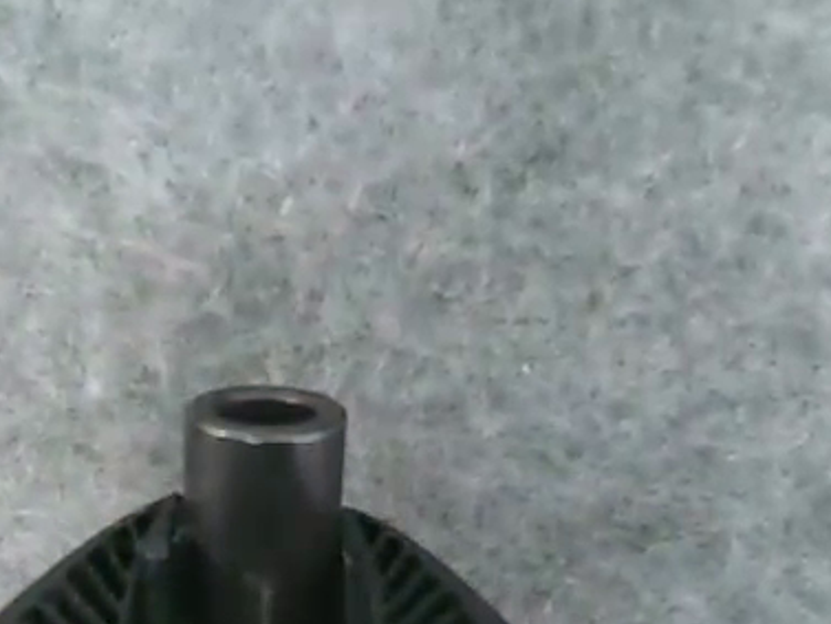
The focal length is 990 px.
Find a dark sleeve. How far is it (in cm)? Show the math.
Position in the image: (267, 450)
Edges: (203, 550), (340, 550)
Span in pixels = 340 - 203 = 137 px
True span: about 1.7 cm
Distance from the camera = focal length * true span / span in pixels = 990 * 1.7 / 137 = 12.3 cm
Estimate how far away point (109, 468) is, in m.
0.143
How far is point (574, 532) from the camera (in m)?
0.139
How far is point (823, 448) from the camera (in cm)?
13.8
